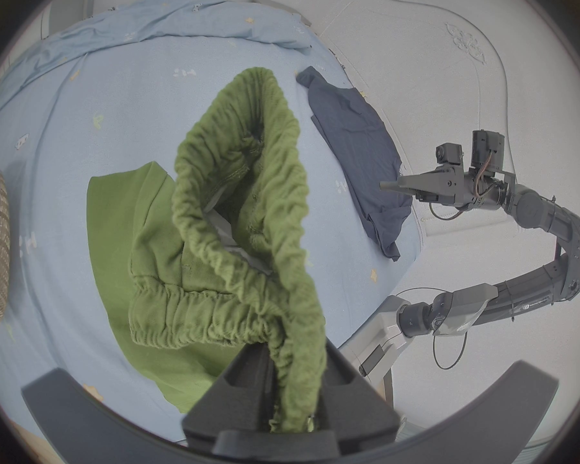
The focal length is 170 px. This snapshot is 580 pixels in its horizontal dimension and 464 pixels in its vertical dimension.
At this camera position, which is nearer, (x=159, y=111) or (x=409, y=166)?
(x=159, y=111)

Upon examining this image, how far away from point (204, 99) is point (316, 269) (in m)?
0.397

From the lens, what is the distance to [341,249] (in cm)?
35.1

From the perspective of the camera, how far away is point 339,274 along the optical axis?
0.336 metres

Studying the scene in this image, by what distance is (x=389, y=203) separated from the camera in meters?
0.480

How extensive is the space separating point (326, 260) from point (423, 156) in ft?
2.110

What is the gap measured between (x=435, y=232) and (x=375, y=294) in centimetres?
48.1

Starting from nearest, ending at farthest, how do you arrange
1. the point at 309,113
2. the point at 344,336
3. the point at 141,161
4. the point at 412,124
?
1. the point at 141,161
2. the point at 344,336
3. the point at 309,113
4. the point at 412,124

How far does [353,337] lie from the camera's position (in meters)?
0.321

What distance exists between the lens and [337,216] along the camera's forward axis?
0.362 m

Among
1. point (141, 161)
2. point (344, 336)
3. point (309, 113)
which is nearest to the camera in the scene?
point (141, 161)

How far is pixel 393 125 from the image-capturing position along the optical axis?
0.595 m

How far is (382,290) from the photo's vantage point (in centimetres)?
40.5

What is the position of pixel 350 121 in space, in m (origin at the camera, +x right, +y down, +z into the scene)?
(0.200, -0.368, 0.480)

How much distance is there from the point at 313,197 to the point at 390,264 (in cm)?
31.7

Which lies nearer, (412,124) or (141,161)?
(141,161)

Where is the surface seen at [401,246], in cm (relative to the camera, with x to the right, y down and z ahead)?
(37.3, 4.6, 49.4)

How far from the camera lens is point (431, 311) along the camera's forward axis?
0.293 metres

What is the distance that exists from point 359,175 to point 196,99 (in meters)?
0.418

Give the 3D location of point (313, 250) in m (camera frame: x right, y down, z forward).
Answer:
(0.045, 0.035, 0.313)

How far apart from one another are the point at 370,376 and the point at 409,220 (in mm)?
541

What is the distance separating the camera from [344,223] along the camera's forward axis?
369 mm

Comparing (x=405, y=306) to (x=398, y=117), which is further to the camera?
(x=398, y=117)
